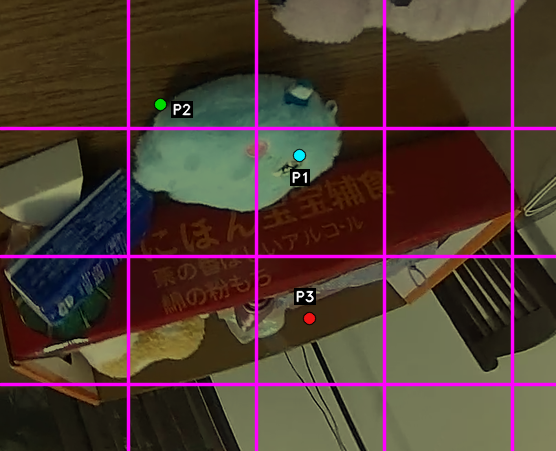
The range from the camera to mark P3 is 50.2 cm.
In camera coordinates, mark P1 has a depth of 21.3 cm.
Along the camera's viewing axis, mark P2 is 21.0 cm out.
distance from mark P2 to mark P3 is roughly 33.5 cm
